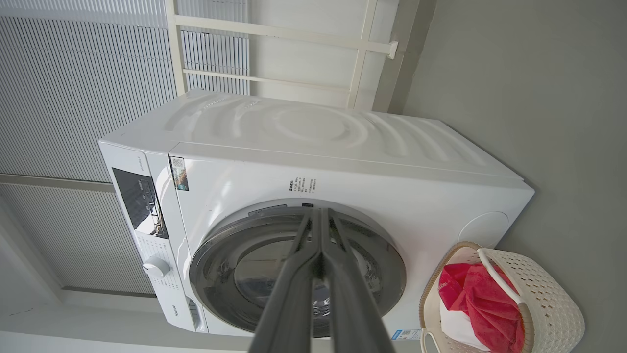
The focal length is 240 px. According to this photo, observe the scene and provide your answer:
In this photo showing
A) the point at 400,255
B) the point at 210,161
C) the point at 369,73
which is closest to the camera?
the point at 210,161

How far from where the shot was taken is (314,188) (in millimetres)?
421

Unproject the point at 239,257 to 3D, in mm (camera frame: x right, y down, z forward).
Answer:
(-150, 123, 492)

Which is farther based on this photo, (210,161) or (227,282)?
(227,282)

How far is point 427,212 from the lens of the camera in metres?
0.456

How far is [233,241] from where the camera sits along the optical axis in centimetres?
44.3

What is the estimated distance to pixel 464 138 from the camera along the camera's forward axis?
66.6 cm

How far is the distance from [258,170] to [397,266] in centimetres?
33.2

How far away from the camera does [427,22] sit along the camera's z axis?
0.940m

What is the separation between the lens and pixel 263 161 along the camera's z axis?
410mm

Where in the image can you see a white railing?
(274,34)

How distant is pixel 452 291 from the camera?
1.615ft

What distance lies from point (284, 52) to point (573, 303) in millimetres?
1319

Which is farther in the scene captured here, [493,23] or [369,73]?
[369,73]

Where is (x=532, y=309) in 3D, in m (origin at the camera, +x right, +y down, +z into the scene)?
(0.337, 0.171, 0.353)

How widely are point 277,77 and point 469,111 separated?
3.087 feet

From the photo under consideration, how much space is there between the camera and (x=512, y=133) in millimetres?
530

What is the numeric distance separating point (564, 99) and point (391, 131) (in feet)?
1.100
